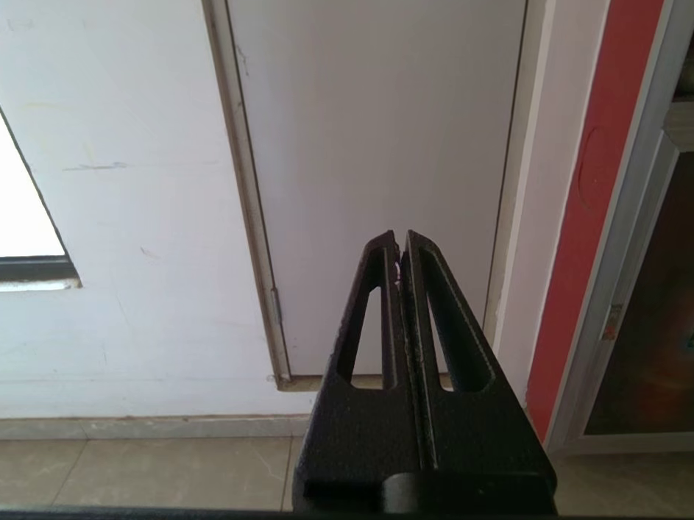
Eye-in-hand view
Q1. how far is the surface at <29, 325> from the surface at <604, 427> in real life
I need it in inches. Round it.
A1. Just about 57 in.

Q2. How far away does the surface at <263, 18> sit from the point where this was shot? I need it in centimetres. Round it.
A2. It's 83 cm away.

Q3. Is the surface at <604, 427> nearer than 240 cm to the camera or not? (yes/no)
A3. yes

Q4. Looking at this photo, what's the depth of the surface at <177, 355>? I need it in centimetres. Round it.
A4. About 126 cm.

